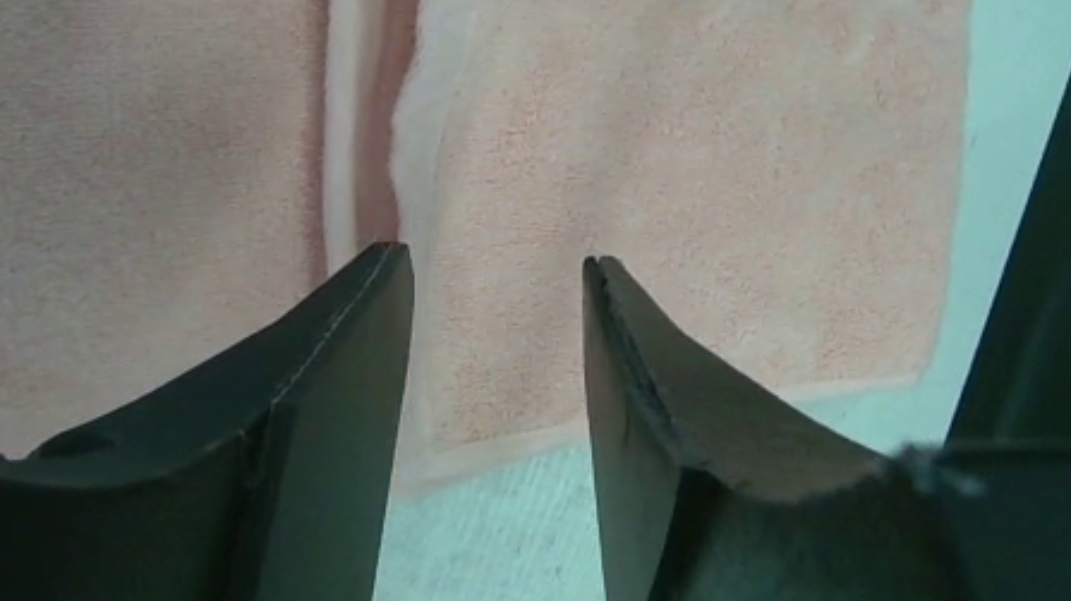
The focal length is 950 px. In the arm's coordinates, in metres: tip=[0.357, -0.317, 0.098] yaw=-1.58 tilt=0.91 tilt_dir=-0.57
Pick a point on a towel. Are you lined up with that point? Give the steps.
Towel: at (159, 10)
Spot straight below the gripper: (308, 194)
Gap right in the picture: about -0.030 m
Gap up in the picture: about 0.041 m
Picture right, in the arm's axes = (cos(yaw), sin(yaw)) = (cos(-1.58), sin(-1.58)) = (-0.009, -1.000)
Picture up, in the arm's axes = (-sin(yaw), cos(yaw)) = (1.000, -0.009)
Move = gap right * picture right + gap up * picture up = -0.030 * (-0.009, -1.000) + 0.041 * (1.000, -0.009) = (0.041, 0.030) m
Target = tip + move = (0.357, -0.317) + (0.041, 0.030) = (0.398, -0.287) m
Distance to move = sqrt(0.041^2 + 0.030^2) = 0.051 m
Lined up (within 0.02 m)? 0.051 >= 0.02, so no
